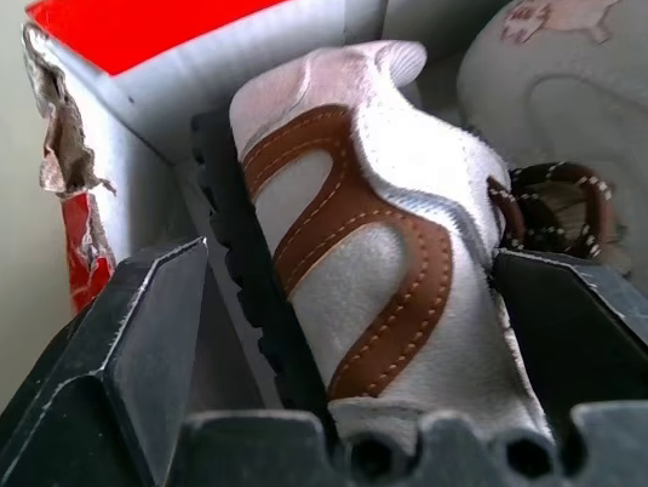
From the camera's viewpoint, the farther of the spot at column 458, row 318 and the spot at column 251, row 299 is the spot at column 251, row 299.
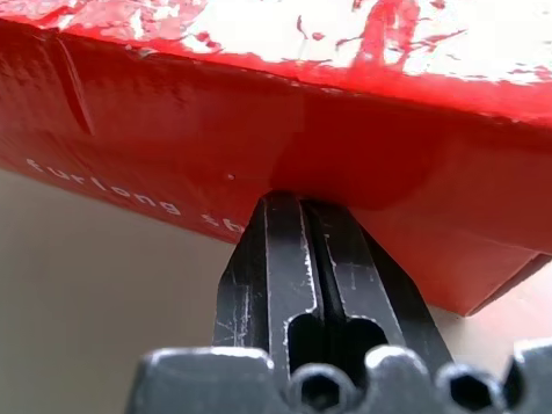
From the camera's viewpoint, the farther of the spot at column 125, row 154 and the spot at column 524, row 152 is the spot at column 125, row 154.
